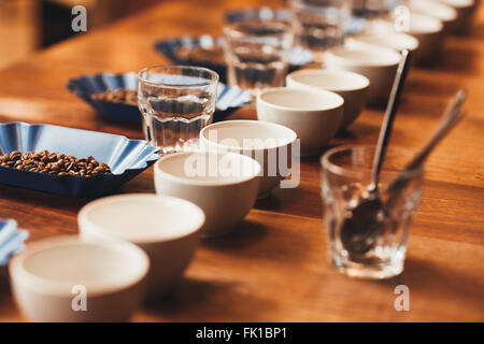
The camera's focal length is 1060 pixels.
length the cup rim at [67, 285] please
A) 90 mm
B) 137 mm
A
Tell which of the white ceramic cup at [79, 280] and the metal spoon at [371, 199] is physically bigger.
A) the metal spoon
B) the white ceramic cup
A
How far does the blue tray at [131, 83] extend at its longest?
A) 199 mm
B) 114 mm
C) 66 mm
A
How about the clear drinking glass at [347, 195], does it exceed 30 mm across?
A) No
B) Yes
B
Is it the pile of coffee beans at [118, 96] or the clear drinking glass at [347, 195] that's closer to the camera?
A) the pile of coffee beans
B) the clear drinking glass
B
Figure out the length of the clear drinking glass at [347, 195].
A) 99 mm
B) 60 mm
A
